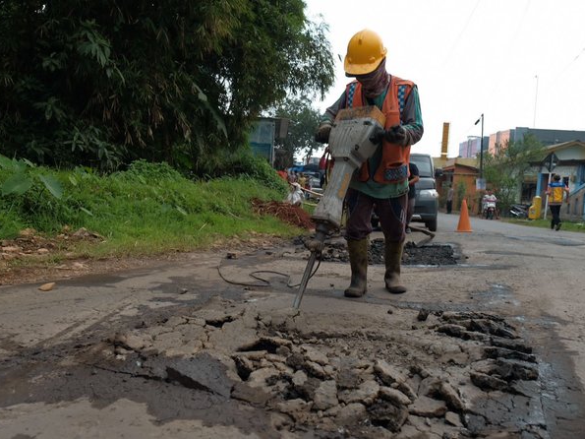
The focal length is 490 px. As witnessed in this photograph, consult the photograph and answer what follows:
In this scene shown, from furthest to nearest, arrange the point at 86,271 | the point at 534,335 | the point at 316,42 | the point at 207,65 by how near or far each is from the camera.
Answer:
the point at 316,42
the point at 207,65
the point at 86,271
the point at 534,335

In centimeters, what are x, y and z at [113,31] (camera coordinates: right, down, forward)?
(-275, -289, 753)

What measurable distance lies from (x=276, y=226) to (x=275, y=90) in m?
4.00

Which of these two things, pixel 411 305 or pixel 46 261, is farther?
pixel 46 261

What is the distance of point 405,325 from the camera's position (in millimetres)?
2695

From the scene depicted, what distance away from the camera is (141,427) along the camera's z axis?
1589mm

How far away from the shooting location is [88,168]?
7.07 metres

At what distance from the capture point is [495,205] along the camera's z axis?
84.5ft

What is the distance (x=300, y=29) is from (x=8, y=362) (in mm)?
10990

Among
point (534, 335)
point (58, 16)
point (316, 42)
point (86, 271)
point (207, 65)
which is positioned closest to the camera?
point (534, 335)

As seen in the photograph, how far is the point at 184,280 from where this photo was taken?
3.79 m

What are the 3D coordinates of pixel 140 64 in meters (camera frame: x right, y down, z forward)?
(-2.38, -2.42, 7.67)

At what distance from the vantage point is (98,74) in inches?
279

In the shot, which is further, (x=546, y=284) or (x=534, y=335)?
(x=546, y=284)

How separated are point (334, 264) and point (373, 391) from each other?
319 cm

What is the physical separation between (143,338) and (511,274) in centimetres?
348

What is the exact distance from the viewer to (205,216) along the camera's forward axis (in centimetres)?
715

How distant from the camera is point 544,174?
102 feet

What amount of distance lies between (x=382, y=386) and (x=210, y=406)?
0.64 m

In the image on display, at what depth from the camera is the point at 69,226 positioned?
17.5 feet

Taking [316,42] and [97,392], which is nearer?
[97,392]

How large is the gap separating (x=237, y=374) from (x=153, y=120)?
6.95 meters

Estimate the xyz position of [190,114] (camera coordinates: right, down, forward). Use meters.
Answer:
(-1.98, -2.03, 9.52)
